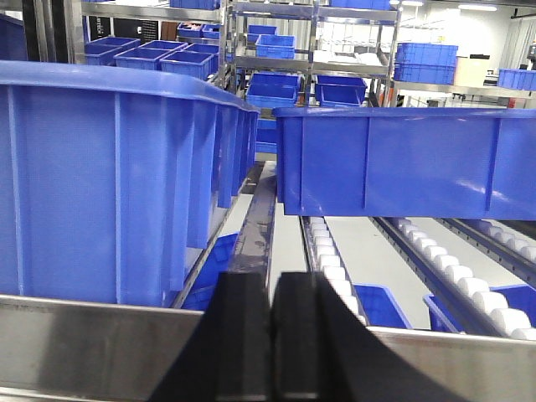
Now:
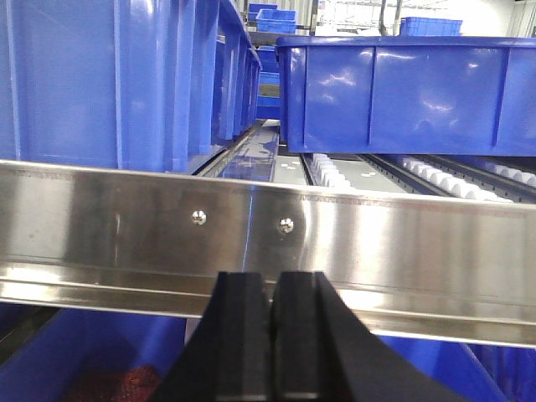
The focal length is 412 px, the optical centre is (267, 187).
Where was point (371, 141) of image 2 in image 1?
[366, 205]
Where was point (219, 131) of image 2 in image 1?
[217, 202]
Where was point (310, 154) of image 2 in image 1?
[307, 218]
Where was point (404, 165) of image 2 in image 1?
[400, 227]
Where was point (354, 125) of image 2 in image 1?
[350, 189]
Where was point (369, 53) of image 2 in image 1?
[363, 123]
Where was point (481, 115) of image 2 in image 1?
[474, 181]
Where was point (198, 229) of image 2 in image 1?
hidden
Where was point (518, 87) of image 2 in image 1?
[510, 154]
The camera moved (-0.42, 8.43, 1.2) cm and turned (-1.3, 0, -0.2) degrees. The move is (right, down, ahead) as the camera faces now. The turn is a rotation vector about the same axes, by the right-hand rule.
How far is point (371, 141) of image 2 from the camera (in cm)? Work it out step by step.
In image 1: (366, 205)
Lens distortion: small
Corrected for the turn = (366, 205) rotated by (1.3, 0, 0.2) degrees = (366, 196)
Shift in y = 196 − 141 = 55 px
Pixels from centre = 196 − 187 = 9 px
Depth = (focal length × move down − pixels from centre × move ahead) / shift = (412 × 8.43 − 9 × 1.2) / 55 = (3473.16 − 10.8) / 55 = 3462.36 / 55 = 63.0 cm
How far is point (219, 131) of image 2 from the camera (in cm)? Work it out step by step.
In image 1: (217, 202)
Lens distortion: small
Corrected for the turn = (217, 202) rotated by (1.3, 0, 0.2) degrees = (217, 192)
Shift in y = 192 − 131 = 61 px
Pixels from centre = 192 − 187 = 5 px
Depth = (focal length × move down − pixels from centre × move ahead) / shift = (412 × 8.43 − 5 × 1.2) / 61 = (3473.16 − 6) / 61 = 3467.16 / 61 = 56.8 cm
